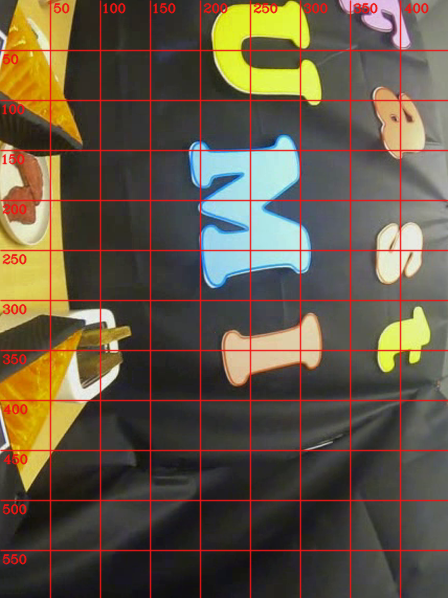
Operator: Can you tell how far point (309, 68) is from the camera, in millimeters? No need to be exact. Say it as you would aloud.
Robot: seven hundred nine millimetres
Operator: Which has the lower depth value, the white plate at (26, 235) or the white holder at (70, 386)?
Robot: the white holder
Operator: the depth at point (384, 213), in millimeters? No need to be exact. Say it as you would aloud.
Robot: eight hundred seventy-two millimetres
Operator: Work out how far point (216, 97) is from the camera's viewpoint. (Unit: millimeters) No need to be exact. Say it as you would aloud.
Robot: seven hundred eighteen millimetres
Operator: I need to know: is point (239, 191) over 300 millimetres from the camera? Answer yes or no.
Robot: yes
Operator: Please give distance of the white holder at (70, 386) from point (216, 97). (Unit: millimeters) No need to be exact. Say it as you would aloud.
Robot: seven hundred twenty-five millimetres
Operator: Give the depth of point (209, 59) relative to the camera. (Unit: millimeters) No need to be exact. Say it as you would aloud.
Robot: six hundred eighty-five millimetres
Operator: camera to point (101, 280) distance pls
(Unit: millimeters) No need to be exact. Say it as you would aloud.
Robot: eight hundred one millimetres
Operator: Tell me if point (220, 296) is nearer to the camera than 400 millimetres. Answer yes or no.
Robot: no
